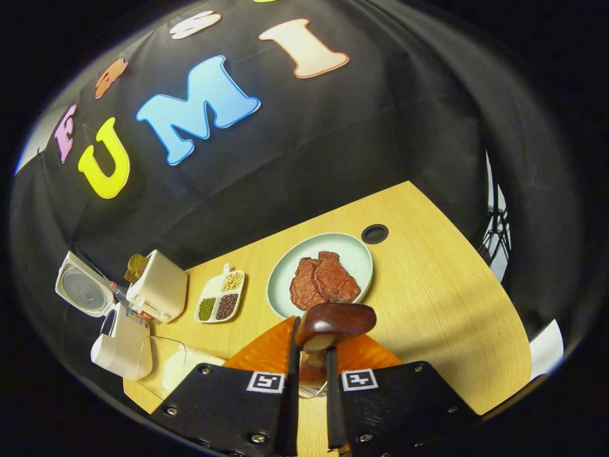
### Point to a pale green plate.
column 283, row 279

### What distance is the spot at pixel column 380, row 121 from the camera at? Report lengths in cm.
About 45.9cm.

